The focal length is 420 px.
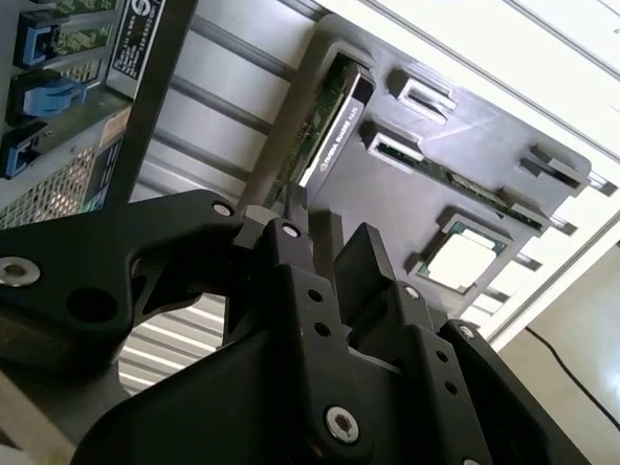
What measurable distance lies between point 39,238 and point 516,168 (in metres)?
0.297

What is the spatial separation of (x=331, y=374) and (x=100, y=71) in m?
0.242

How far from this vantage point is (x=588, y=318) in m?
1.552

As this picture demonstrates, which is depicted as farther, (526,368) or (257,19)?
(526,368)

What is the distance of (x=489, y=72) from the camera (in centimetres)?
26.6

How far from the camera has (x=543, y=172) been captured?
27.2cm

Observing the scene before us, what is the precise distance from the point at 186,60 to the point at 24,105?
0.145 meters

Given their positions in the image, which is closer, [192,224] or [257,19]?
[192,224]

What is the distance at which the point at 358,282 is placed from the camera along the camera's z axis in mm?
134

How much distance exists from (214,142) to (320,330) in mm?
236

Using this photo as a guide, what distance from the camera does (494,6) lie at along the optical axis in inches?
9.72

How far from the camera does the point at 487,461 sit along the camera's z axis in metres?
0.069

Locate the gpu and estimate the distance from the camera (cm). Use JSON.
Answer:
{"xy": [328, 134], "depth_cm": 20.9}

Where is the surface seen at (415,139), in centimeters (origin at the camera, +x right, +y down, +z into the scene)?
(7.1, -6.3, 28.1)

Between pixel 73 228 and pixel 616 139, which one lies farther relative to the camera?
pixel 616 139

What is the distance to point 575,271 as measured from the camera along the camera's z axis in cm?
34.6

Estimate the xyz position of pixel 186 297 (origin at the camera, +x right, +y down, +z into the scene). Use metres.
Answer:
(-0.033, 0.018, 0.112)

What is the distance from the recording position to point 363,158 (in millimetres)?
289
